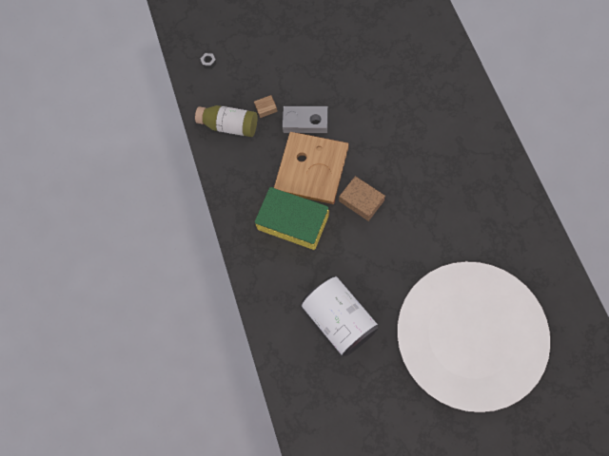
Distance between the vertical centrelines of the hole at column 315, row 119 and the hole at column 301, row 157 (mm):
74
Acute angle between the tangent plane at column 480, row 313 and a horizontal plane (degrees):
0
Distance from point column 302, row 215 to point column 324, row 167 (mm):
113
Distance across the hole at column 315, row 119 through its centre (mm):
22
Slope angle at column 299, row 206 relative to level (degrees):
0
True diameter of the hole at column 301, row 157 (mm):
19
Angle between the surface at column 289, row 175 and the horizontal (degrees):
0
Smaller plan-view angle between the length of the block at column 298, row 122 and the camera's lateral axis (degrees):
2
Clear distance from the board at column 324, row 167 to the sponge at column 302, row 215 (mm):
7
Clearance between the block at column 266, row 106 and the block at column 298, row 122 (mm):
14
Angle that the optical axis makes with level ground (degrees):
71
